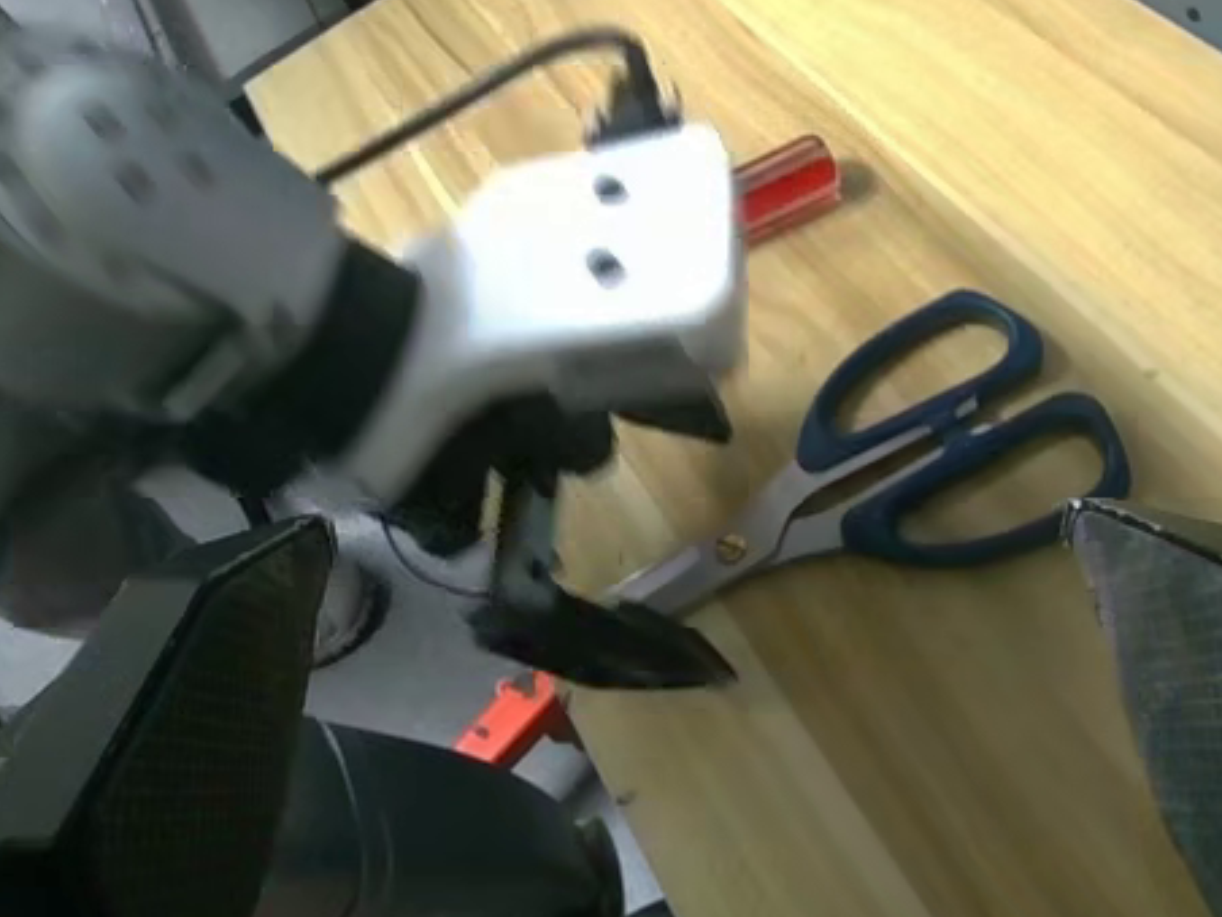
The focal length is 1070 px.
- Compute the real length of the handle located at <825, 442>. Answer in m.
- 0.076 m
